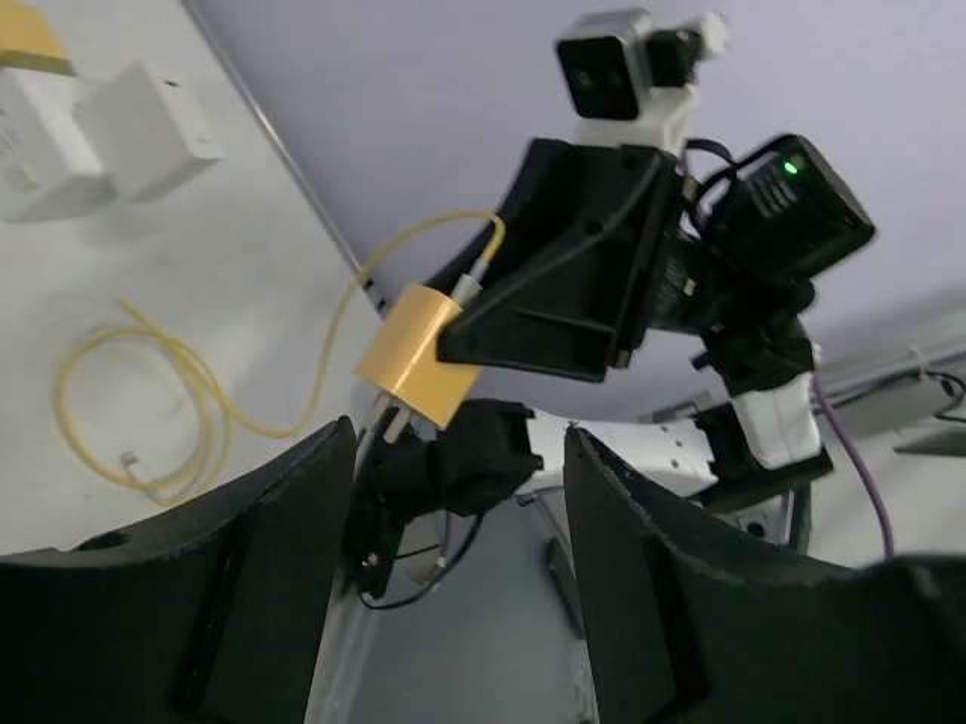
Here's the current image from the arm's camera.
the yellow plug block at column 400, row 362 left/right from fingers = left 0.024 meters
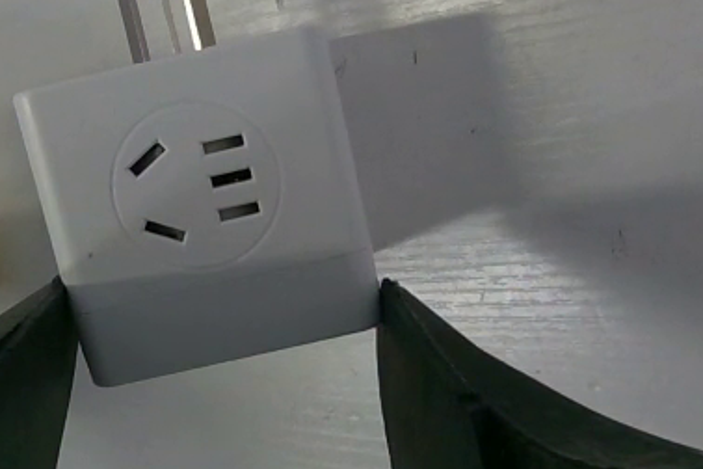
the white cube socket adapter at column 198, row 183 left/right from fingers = left 0.004 meters
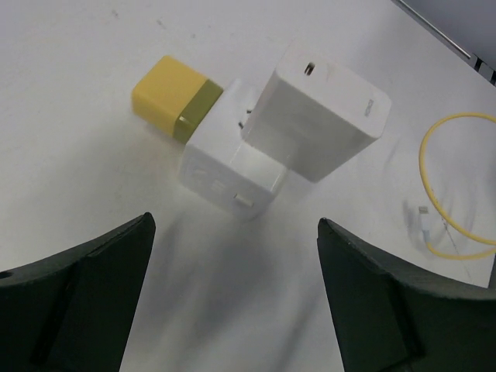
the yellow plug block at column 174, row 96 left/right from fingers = left 0.039 meters
